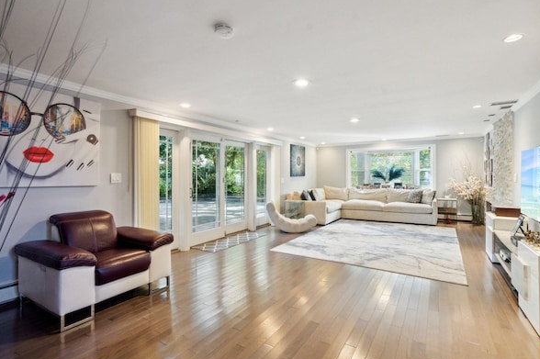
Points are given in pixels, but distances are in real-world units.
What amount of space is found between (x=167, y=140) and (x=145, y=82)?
5.07 ft

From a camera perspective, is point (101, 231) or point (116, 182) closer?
point (101, 231)

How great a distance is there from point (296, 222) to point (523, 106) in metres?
4.04

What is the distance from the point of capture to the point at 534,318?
2227mm

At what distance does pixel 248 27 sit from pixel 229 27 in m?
0.13

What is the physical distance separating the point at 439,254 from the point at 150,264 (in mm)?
4028

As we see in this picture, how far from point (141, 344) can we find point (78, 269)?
2.78 feet

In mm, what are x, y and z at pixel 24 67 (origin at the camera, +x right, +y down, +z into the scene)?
(-2351, -1074, 2681)

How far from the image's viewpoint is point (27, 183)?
2.80 metres

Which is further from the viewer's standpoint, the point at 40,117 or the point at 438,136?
the point at 438,136

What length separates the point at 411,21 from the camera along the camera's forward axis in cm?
185

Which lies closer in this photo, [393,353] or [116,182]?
[393,353]

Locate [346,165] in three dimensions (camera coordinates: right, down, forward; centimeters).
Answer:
(242, -44, 876)

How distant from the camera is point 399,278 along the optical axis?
10.9 feet

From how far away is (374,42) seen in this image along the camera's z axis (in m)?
2.15

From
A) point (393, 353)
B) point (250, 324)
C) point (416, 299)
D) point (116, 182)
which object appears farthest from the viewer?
point (116, 182)

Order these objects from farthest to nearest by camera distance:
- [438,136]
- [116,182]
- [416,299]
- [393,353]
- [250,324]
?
[438,136] > [116,182] > [416,299] > [250,324] > [393,353]

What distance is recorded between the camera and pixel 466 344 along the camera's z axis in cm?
204

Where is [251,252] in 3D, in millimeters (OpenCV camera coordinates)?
(-299, 1159, 4481)

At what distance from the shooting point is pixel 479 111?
4440 mm

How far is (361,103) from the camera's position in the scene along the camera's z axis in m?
3.94

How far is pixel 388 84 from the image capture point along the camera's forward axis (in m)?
3.13

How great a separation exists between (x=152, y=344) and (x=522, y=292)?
3103 mm
